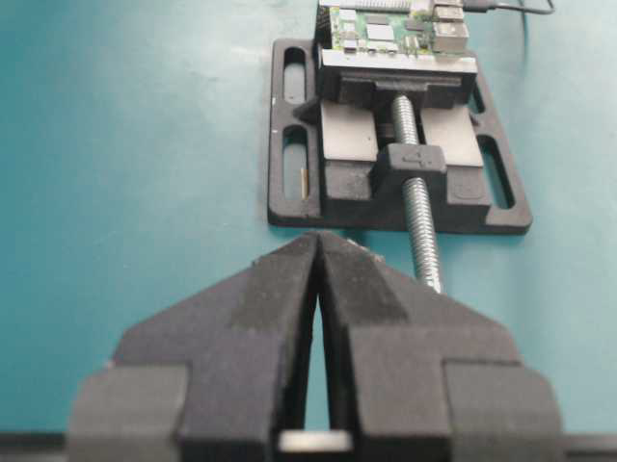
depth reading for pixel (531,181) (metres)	0.419
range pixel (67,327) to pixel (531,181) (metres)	0.309
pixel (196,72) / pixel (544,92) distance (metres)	0.277
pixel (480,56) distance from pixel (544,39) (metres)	0.073
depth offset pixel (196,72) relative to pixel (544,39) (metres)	-0.073
